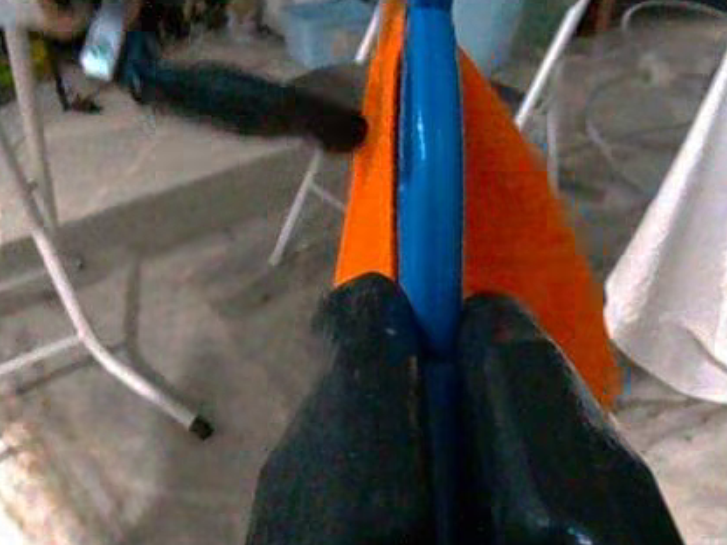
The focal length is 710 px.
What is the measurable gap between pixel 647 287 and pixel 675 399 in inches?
15.26

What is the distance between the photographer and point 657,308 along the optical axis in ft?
2.866

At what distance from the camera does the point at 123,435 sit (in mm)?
1089

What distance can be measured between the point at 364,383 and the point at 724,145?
812 millimetres

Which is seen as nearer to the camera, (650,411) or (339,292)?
(339,292)

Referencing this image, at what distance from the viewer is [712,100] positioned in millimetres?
747

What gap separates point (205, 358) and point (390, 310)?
1.169m

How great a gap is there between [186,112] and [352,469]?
17.8cm

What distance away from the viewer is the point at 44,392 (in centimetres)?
116.4

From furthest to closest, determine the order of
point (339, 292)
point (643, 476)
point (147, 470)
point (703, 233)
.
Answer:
point (147, 470), point (703, 233), point (339, 292), point (643, 476)

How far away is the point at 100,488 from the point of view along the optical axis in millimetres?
1015

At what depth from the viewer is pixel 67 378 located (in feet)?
3.895

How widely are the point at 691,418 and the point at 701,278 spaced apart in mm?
367

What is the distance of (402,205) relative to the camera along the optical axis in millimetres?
97

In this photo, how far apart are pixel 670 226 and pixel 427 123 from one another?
2.632 ft

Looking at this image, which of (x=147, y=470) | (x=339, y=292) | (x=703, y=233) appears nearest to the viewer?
(x=339, y=292)

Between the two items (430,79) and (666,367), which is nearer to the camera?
(430,79)

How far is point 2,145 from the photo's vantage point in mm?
1016

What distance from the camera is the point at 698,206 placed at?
0.806 metres

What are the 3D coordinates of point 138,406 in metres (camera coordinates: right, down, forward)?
(-0.359, 0.214, 1.136)

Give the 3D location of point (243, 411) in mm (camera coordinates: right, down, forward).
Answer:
(-189, 220, 1120)

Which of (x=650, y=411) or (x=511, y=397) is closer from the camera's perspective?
(x=511, y=397)

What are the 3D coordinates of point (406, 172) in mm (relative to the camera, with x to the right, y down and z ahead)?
(6, -14, 98)
